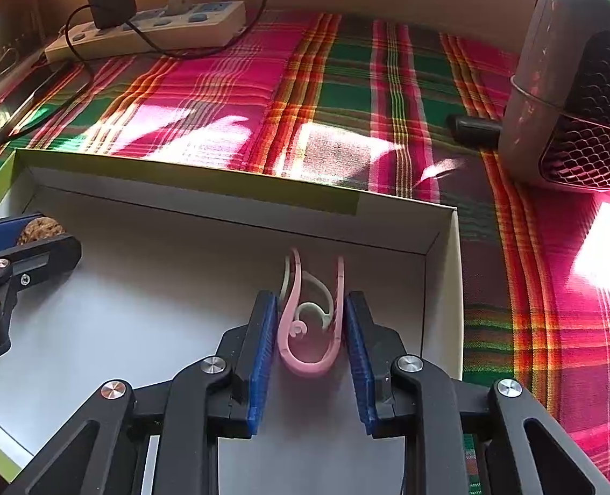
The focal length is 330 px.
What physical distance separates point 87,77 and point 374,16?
32.2 centimetres

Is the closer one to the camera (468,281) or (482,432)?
(482,432)

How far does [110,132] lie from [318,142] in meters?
0.146

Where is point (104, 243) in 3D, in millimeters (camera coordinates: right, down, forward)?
(-102, 0, 146)

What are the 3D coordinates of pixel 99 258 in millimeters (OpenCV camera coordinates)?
(-102, 7, 142)

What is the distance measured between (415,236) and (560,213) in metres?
0.121

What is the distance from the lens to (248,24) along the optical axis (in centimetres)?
28.7

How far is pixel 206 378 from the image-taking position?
7.3 cm

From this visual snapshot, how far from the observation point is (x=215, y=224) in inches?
5.95

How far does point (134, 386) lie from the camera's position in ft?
0.373

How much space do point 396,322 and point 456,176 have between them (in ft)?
0.329

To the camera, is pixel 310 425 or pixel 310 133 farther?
pixel 310 133

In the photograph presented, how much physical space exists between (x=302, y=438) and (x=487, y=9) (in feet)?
1.387

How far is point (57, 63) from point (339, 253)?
1.277ft

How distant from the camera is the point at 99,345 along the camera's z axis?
0.121m

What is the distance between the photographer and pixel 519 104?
142 mm

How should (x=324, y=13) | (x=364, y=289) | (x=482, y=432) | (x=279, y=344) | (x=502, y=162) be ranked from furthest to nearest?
(x=324, y=13)
(x=502, y=162)
(x=364, y=289)
(x=279, y=344)
(x=482, y=432)

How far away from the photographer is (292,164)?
0.176 m

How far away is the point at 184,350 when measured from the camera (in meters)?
0.123

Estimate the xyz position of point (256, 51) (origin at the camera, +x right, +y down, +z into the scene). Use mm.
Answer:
(-44, -172, 253)

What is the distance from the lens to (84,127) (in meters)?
0.198

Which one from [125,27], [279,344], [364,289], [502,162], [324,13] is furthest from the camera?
[324,13]
